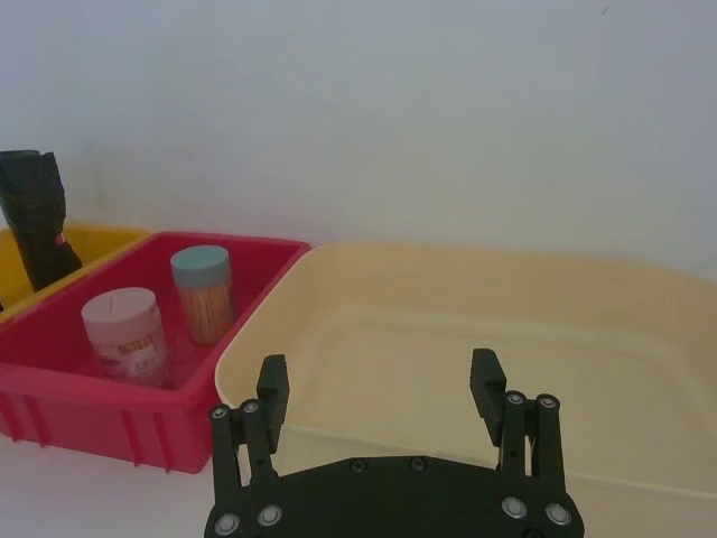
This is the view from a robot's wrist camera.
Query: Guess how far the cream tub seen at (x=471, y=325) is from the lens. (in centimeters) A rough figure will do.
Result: Around 43 cm.
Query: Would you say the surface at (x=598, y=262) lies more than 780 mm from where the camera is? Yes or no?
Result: No.
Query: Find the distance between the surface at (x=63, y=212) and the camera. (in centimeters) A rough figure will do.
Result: Around 43 cm.
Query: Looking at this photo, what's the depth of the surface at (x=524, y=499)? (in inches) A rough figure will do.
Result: Around 4 in.
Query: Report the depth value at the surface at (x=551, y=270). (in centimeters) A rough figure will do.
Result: Around 40 cm.
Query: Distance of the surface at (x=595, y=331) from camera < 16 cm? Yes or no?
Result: No.
